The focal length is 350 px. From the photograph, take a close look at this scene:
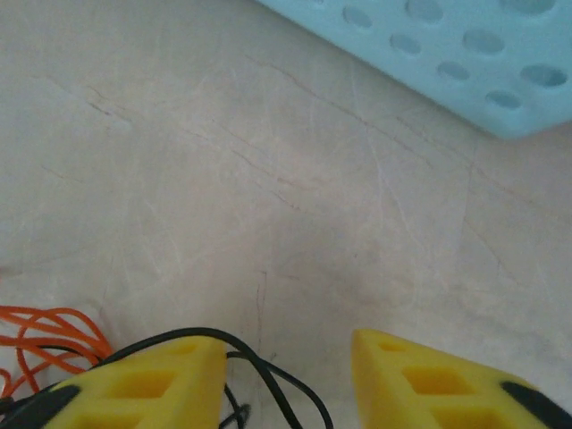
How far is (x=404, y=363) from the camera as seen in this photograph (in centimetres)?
7.0

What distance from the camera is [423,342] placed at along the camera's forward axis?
11.2 centimetres

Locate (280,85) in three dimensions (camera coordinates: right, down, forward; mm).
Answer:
(-1, -44, 118)

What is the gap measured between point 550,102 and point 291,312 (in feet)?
0.292

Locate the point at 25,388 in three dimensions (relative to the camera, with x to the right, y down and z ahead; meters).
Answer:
(-0.086, 0.058, 0.116)

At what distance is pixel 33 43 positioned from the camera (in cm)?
12.3

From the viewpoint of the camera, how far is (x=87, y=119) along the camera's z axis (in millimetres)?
121

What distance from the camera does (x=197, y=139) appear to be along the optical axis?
11.9cm

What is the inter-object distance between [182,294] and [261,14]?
0.099 m

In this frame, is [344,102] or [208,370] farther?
[344,102]

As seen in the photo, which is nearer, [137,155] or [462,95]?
[462,95]

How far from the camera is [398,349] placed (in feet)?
0.254

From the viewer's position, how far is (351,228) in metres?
0.115

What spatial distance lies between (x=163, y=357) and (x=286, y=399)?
0.176ft

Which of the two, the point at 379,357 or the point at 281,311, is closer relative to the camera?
the point at 379,357

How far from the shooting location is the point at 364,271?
11.4 cm

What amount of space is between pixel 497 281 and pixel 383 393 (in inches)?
2.73

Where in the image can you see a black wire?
(270, 365)
